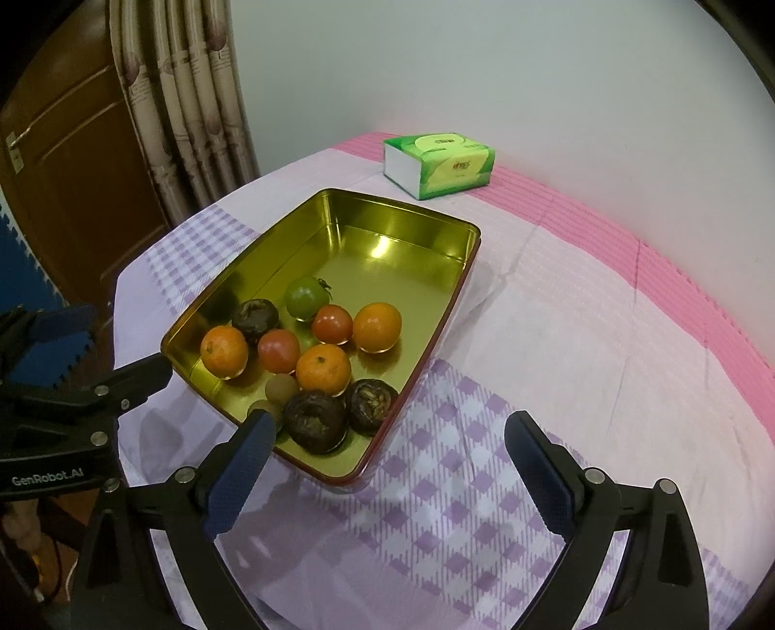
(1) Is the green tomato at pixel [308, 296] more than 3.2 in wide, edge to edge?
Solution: no
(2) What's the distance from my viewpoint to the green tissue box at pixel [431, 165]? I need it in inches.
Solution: The camera is 12.8 in from the green tissue box at pixel [431, 165].
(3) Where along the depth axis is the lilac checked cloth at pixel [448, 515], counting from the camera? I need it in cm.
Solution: Roughly 15.8 cm.
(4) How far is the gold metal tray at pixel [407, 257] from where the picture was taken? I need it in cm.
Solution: 29.0 cm, roughly.
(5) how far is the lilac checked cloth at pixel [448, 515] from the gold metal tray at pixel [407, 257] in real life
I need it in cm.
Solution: About 23.1 cm apart.
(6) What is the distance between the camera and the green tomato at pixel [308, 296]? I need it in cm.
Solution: Close to 22.4 cm.
